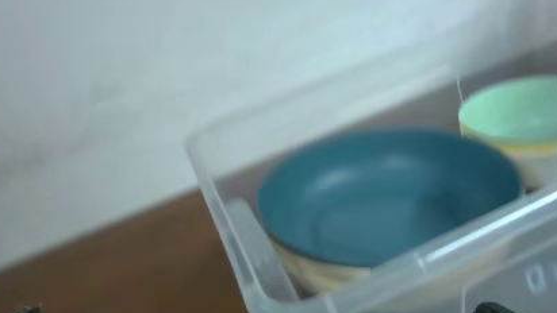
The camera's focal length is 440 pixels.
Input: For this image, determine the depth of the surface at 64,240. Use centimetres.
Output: Around 59.6cm.
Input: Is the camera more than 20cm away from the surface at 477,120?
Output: yes
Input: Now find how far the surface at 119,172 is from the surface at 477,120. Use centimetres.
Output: Roughly 43.9cm in a straight line.
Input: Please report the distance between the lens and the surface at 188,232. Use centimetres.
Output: 52.0cm, roughly.
